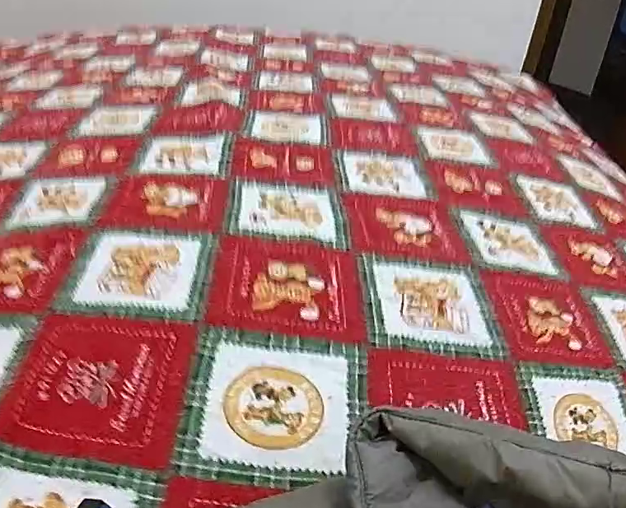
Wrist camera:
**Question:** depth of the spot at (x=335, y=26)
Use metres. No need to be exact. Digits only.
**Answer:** 1.80

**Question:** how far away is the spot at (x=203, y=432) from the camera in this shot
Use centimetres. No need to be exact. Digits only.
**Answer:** 23

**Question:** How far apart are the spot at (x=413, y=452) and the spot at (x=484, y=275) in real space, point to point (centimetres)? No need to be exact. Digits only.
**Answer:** 22

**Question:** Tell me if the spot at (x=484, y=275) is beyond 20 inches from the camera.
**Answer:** no

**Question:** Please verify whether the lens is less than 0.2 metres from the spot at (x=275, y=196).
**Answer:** no

